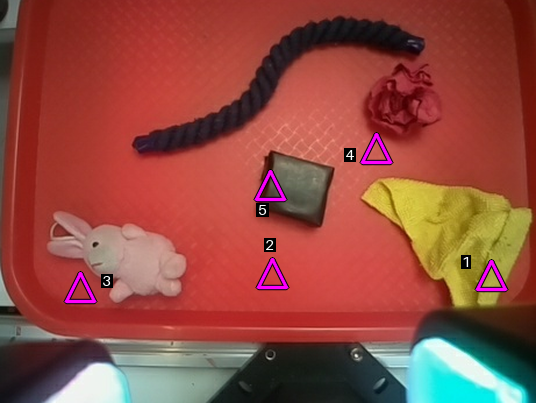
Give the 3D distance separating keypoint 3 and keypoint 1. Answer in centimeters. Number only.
28

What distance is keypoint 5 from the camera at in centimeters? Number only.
26

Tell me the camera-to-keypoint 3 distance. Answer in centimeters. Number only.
26

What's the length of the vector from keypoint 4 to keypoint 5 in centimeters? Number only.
8

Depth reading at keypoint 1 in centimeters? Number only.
25

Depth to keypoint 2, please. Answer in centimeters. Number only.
26

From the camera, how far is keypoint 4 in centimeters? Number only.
27

